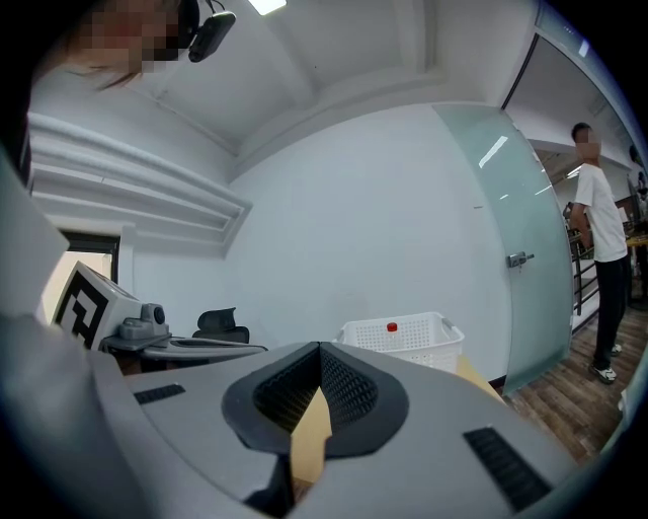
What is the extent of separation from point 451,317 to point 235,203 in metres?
2.028

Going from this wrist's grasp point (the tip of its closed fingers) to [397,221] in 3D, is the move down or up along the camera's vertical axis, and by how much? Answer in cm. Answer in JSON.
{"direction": "up", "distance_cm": 32.8}

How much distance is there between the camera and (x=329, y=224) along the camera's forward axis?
114.6 centimetres

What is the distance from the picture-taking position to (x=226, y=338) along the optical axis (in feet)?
2.978

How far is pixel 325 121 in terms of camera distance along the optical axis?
4.225 feet

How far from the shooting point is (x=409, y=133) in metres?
0.931

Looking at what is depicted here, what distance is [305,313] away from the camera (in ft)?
3.879

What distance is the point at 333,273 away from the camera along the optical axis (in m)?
1.116

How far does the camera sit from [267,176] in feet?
4.650

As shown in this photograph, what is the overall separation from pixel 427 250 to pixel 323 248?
733 mm

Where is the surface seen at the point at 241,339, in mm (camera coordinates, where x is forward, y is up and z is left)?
(898, -522, 553)

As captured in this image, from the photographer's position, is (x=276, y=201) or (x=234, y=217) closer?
(x=276, y=201)

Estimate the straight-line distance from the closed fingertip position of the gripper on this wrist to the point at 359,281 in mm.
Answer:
975

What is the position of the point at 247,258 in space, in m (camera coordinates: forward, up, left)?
(1.441, 0.028, 0.760)

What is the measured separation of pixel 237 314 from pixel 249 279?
0.444 meters

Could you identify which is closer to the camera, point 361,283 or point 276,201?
point 361,283

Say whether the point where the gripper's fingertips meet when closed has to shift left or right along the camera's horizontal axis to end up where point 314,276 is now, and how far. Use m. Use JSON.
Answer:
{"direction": "left", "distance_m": 0.062}

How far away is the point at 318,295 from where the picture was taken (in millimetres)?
1150

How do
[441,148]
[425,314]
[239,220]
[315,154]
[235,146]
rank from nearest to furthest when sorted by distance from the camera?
1. [425,314]
2. [441,148]
3. [315,154]
4. [239,220]
5. [235,146]

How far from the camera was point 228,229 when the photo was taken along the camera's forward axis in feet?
5.218

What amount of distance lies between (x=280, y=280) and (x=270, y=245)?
329mm

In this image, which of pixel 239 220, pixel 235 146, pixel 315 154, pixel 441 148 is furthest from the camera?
pixel 235 146

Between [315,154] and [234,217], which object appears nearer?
[315,154]

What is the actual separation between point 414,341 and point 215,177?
8.029 ft

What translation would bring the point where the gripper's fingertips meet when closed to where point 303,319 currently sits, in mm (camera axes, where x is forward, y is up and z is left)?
(1081, -416, 156)

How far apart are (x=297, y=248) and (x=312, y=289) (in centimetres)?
35.1

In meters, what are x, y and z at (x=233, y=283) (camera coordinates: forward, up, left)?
(1.509, -0.233, 0.973)
